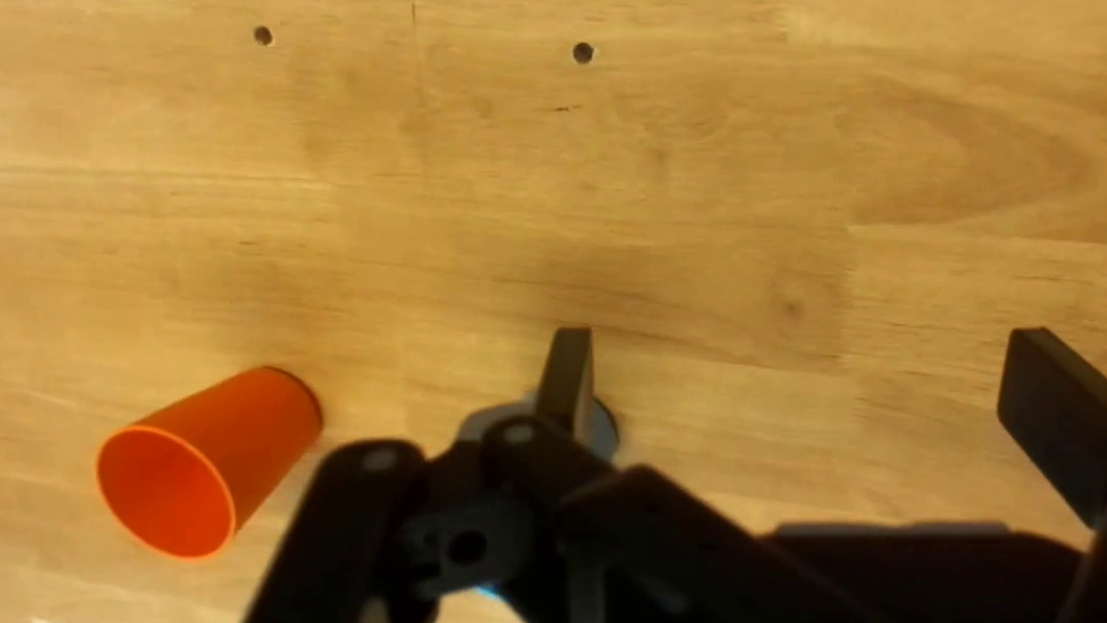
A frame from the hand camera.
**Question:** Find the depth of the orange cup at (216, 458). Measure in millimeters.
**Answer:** about 361 mm

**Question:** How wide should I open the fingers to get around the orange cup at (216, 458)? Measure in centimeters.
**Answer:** about 6.5 cm

